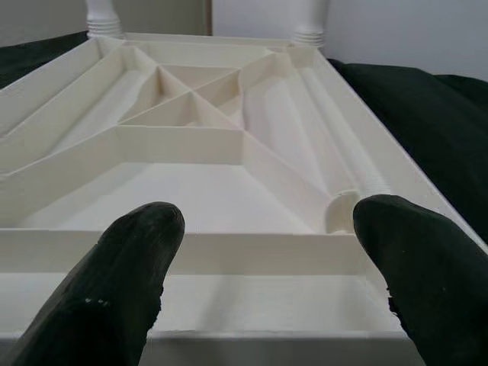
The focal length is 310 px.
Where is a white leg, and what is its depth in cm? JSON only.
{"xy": [102, 18], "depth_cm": 44.4}
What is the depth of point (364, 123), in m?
0.232
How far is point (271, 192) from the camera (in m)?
0.200
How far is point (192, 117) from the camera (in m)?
0.269
